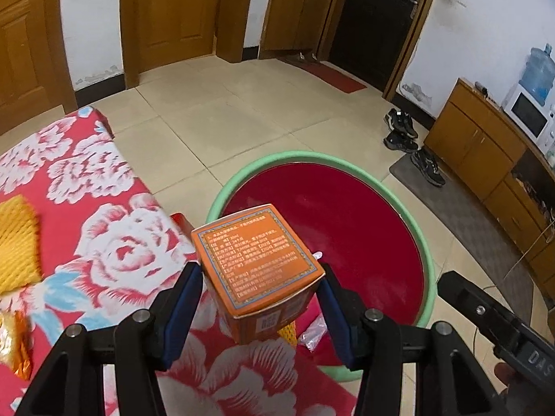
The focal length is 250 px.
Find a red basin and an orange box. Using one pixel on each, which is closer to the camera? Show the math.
Red basin: pixel (345, 243), depth ≈ 37.0 cm
Orange box: pixel (254, 259), depth ≈ 10.3 cm
Depths: 10.3 < 37.0
Closer to the camera: orange box
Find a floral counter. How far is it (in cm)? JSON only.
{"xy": [112, 228], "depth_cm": 17.0}
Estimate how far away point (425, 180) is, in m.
1.200
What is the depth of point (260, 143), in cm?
115.8
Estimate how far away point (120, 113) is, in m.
1.183
